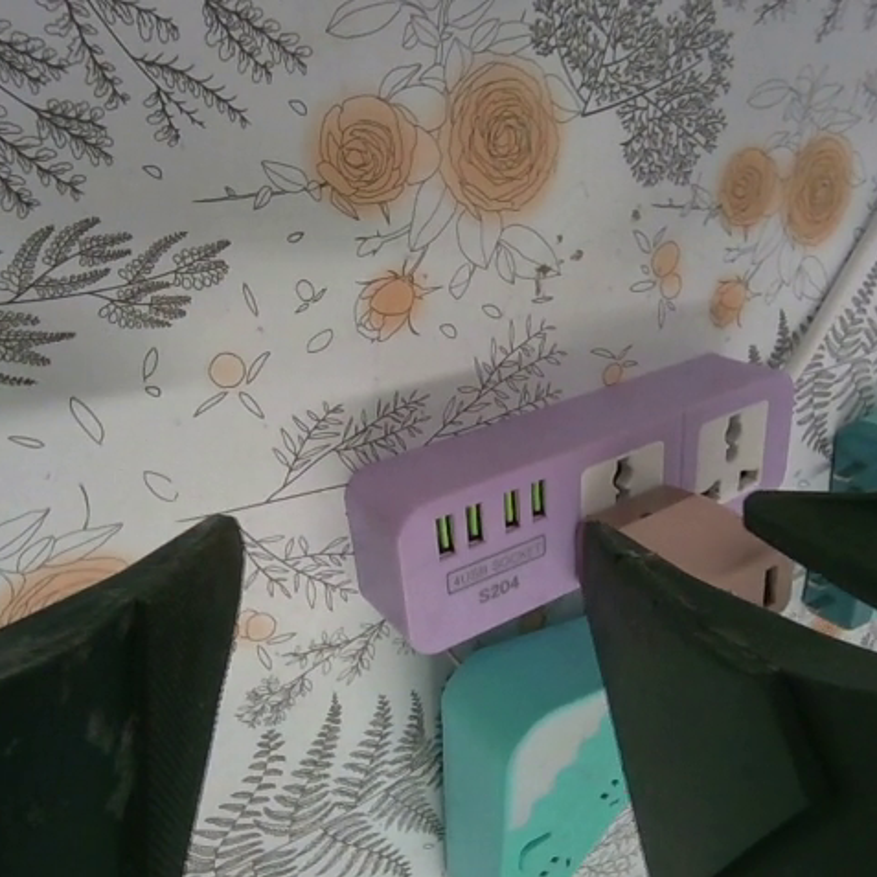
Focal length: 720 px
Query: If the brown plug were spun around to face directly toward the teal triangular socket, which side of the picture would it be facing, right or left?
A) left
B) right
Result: A
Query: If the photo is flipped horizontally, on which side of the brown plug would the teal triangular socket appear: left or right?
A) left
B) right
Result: B
